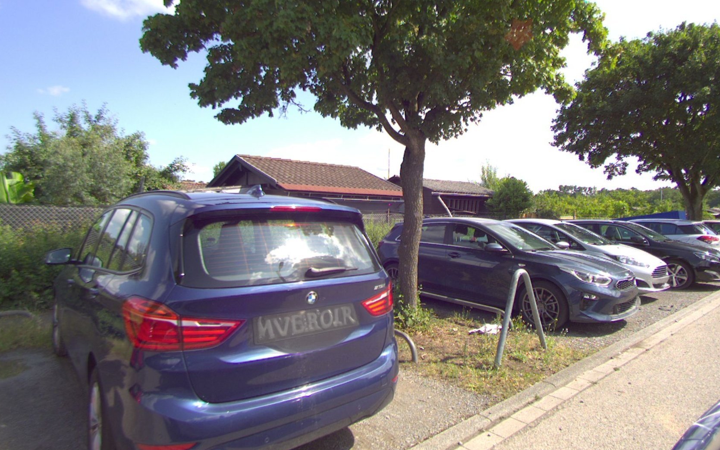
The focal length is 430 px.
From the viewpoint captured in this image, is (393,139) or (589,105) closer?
(393,139)

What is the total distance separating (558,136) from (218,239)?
17253 millimetres

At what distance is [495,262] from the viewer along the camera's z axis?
620 centimetres

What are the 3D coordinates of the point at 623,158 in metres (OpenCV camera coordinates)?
(11.92, -2.87, 19.16)

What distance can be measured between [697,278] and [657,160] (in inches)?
381

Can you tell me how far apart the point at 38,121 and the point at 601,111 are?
1962cm

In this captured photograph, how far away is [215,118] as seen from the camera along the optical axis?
17.7 ft

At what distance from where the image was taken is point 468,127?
5954mm

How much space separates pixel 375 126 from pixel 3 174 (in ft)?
39.4

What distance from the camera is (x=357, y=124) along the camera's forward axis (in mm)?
5800

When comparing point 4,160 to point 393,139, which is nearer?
point 393,139

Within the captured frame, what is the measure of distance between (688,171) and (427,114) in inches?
548

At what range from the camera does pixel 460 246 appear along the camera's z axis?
677 cm

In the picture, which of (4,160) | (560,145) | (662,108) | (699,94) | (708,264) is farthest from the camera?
(560,145)

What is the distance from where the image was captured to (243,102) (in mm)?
4905

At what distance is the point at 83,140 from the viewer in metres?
15.4

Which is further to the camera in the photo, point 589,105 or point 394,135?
point 589,105

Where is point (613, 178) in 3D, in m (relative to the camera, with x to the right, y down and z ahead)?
(11.97, -2.12, 20.07)

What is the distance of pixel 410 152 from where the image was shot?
5.58 meters

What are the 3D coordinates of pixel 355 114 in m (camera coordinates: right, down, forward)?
(-0.06, -1.45, 5.81)

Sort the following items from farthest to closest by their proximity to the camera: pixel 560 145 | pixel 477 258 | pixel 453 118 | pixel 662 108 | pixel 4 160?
pixel 560 145 > pixel 4 160 > pixel 662 108 > pixel 477 258 > pixel 453 118

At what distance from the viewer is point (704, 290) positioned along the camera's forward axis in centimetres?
880

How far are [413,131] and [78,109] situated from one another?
15.8 m
